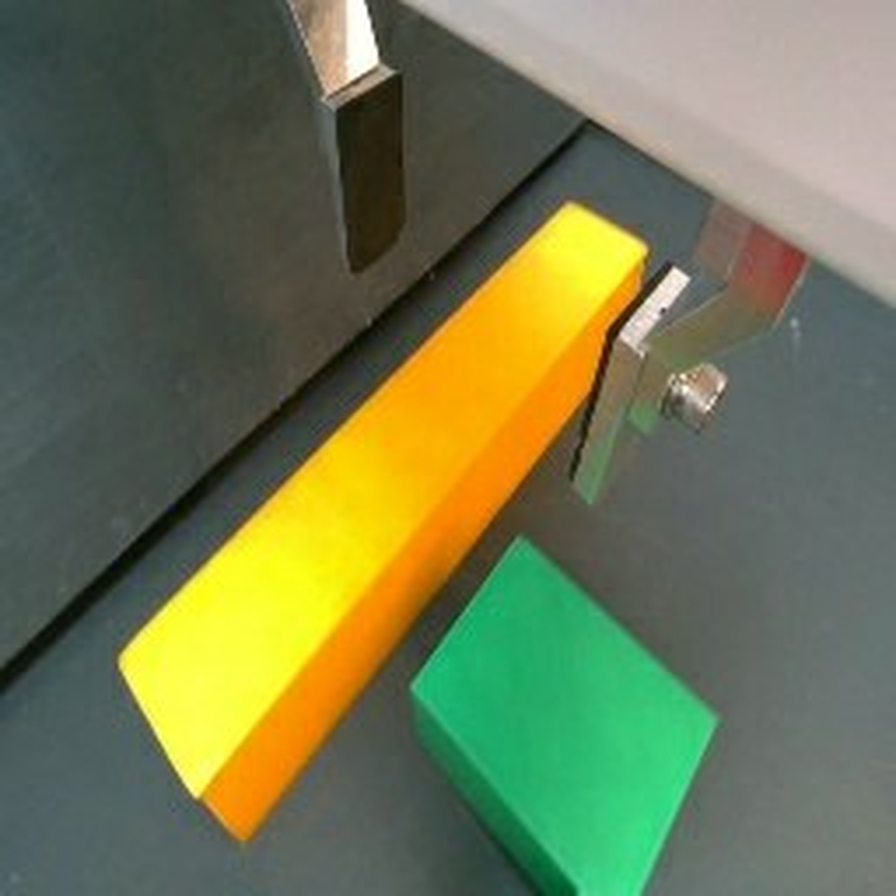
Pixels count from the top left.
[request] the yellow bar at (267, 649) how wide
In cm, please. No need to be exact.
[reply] Best guess: 5 centimetres.
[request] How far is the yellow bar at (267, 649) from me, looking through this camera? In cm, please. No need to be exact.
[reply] Its depth is about 13 centimetres.
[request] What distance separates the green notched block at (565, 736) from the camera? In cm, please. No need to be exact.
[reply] Depth: 13 centimetres.
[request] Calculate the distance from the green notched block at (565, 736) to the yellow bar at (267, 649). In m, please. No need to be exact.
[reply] I'd say 0.07 metres.
